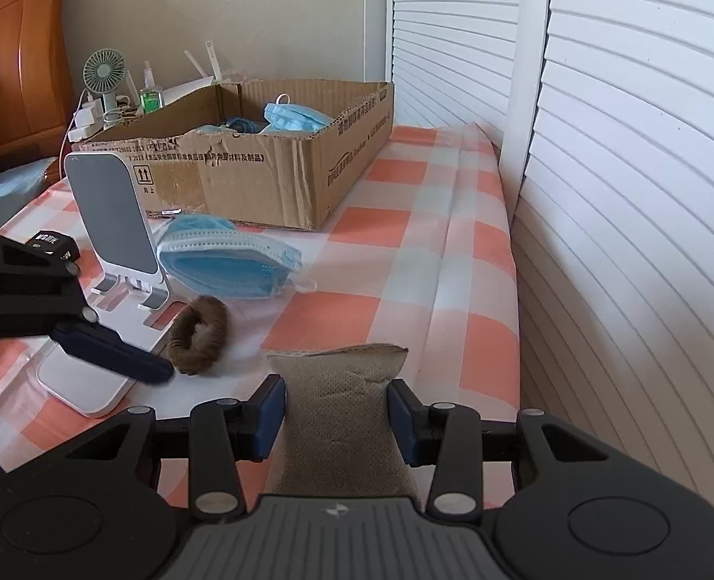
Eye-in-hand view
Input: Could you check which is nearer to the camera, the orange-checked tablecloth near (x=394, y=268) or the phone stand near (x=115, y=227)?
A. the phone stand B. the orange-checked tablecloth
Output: A
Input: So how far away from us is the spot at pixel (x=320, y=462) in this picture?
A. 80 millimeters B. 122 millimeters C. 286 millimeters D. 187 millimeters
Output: B
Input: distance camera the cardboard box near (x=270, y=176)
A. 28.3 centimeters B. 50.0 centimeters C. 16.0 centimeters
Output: A
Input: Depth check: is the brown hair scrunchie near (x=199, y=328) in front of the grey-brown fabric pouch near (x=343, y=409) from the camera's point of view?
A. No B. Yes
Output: A
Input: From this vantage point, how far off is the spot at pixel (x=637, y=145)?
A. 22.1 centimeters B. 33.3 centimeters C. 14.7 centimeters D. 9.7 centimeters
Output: A
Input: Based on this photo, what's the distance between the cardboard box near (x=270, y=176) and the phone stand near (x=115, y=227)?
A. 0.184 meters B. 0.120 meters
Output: B
